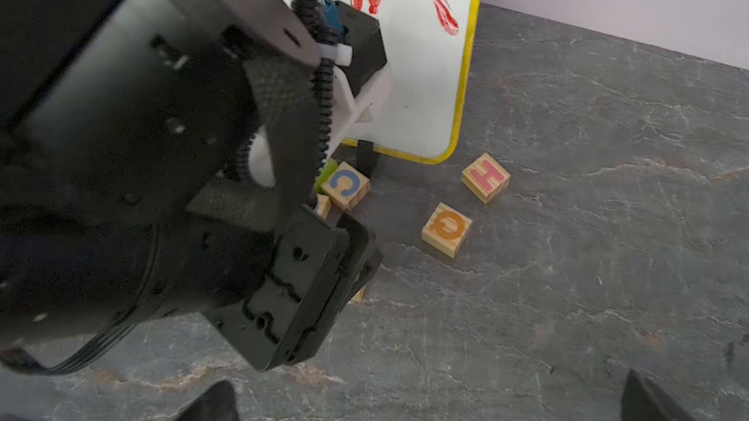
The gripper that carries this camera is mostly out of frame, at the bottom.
right shift needed to reach the plus-sign block located at [484, 173]? Answer in JSON. Answer: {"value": true}
The plus-sign block located at [484, 173]: how far in front of the fingers, along the direction the hand points in cm? Answer in JSON. Answer: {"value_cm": 27.4}
